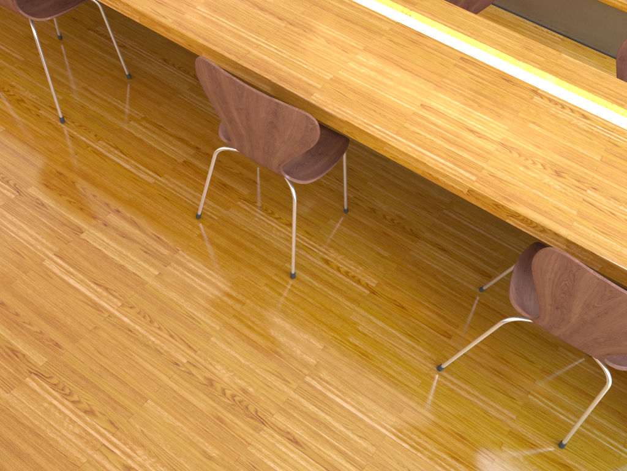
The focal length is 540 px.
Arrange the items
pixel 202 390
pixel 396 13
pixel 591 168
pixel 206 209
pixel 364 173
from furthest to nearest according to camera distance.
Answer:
1. pixel 364 173
2. pixel 206 209
3. pixel 396 13
4. pixel 202 390
5. pixel 591 168

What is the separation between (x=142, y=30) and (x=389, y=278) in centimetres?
166

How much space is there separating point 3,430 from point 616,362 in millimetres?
1601

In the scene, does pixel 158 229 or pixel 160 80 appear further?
pixel 160 80

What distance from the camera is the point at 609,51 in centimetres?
351

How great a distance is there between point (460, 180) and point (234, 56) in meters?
0.72

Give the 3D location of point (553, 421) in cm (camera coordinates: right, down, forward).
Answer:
(74, 57, 167)

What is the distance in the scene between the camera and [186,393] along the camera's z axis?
1.57 meters

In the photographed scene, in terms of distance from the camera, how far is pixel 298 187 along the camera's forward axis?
2.09 m

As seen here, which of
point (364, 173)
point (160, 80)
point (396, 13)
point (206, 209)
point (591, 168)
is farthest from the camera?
point (160, 80)

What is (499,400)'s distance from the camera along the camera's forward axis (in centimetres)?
168

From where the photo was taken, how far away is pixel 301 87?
4.94 feet

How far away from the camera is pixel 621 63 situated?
7.96 feet

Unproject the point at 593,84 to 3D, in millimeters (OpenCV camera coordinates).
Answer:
(877, -472, 1700)

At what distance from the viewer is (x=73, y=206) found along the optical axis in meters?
1.90

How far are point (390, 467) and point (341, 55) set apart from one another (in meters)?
1.19

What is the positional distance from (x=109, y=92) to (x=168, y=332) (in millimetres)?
1142

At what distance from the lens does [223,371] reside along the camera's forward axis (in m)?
1.62

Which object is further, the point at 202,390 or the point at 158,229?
the point at 158,229

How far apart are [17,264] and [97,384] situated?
506 millimetres

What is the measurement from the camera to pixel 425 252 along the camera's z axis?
1988 mm

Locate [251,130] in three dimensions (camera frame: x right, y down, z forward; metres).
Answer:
(-0.17, -0.28, 1.47)

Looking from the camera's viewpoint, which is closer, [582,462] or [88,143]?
[582,462]
